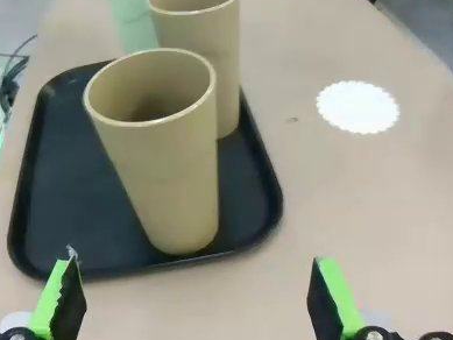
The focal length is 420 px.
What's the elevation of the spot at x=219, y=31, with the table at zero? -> 5.3in
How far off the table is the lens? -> 12.2in
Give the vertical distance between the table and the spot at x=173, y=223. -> 2.1in
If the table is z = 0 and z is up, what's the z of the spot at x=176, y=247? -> 0.7in
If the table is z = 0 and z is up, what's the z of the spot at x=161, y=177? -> 4.4in
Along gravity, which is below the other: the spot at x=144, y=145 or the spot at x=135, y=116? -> the spot at x=135, y=116
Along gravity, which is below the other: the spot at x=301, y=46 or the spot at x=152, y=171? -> the spot at x=301, y=46
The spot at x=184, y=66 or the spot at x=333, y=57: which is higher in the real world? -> the spot at x=184, y=66
